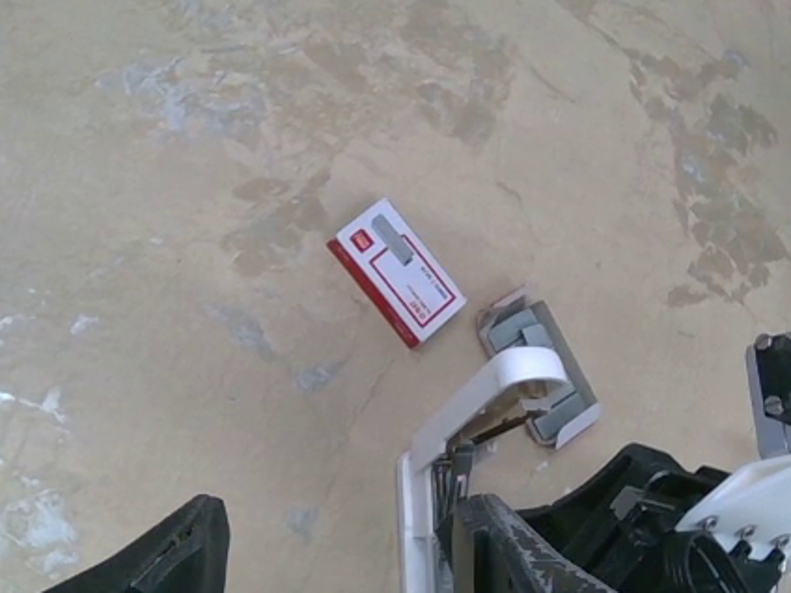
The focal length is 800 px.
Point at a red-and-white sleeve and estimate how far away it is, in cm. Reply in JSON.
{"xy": [394, 273], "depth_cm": 40.0}
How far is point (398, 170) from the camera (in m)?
0.429
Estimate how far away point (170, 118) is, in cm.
38.4
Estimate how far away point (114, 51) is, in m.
0.379
